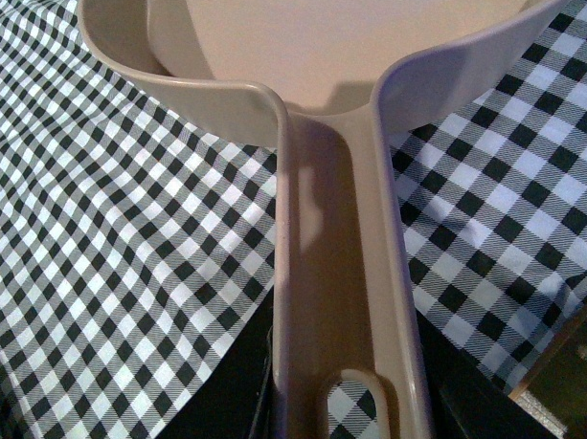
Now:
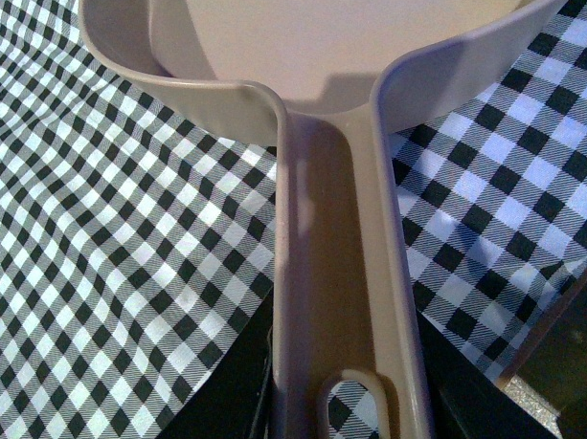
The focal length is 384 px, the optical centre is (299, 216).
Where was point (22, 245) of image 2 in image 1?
[70, 235]
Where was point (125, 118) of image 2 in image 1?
[173, 120]
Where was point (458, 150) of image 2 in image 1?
[491, 165]
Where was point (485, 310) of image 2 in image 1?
[513, 313]
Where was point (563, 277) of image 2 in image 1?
[586, 288]
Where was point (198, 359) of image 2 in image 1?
hidden
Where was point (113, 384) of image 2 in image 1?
[156, 369]
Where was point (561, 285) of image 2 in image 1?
[584, 295]
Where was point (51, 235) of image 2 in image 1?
[98, 227]
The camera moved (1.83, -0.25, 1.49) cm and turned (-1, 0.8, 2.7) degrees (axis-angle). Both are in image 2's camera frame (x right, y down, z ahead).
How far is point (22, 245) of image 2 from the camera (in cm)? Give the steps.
Same point in image 1: (70, 235)
Lens distortion: small
Corrected for the turn = (70, 235) rotated by (1, -0.8, -2.7) degrees = (64, 239)
Shift in x = 64 - 22 = 42 px
Pixels from centre = 64 - 299 = -235 px
Depth = (focal length * move right - pixels from centre * move ahead) / shift = (384 * 1.83 - (-235) * 1.49) / 42 = (702.72 - (-350.15)) / 42 = 1052.87 / 42 = 25.1 cm
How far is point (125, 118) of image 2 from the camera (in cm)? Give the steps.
Same point in image 1: (173, 120)
Lens distortion: small
Corrected for the turn = (173, 120) rotated by (1, -0.8, -2.7) degrees = (162, 119)
Shift in x = 162 - 125 = 37 px
Pixels from centre = 162 - 299 = -137 px
Depth = (focal length * move right - pixels from centre * move ahead) / shift = (384 * 1.83 - (-137) * 1.49) / 37 = (702.72 - (-204.13)) / 37 = 906.85 / 37 = 24.5 cm
